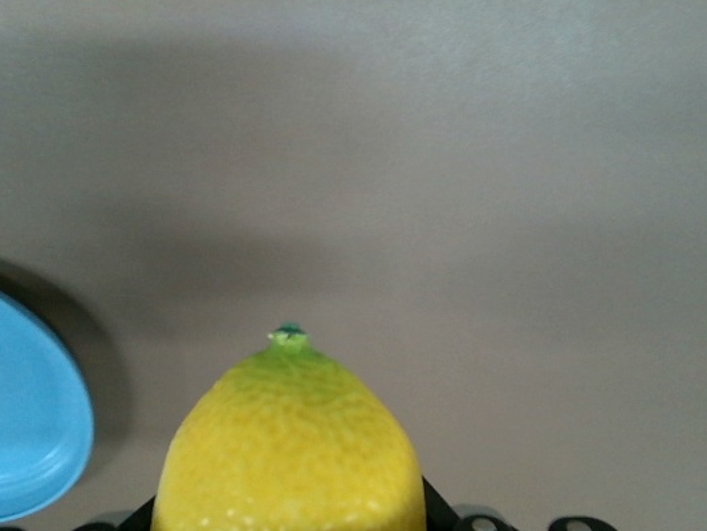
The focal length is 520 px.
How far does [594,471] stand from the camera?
39.4 centimetres

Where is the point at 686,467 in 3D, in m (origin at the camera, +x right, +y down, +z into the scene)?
(0.258, 0.157, 0.398)

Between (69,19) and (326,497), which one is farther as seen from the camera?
(69,19)

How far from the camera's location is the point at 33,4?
0.25 meters

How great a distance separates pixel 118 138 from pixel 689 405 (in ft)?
1.38

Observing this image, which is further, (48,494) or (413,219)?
(48,494)

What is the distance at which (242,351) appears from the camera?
1.091 ft

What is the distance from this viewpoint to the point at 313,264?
1.026 feet

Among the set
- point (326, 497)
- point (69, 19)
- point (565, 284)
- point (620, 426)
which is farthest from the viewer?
point (620, 426)

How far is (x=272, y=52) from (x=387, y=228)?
11.6cm

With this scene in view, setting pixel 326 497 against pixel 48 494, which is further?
pixel 48 494

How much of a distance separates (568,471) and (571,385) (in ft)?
0.27

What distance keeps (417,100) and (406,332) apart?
0.472 feet

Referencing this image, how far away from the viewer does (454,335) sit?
0.34m

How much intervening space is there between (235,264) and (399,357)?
0.407ft

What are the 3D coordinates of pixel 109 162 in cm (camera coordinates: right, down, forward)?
(-13.5, -5.7, 28.1)

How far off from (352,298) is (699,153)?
21.9cm

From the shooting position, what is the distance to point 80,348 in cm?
32.4

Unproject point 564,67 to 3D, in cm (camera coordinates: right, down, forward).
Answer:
(11.3, -10.6, 27.9)

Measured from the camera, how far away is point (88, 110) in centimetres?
27.0

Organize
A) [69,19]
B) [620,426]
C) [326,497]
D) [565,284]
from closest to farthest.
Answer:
[326,497] → [69,19] → [565,284] → [620,426]

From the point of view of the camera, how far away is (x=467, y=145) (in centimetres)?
29.1

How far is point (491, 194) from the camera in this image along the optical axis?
30.3cm
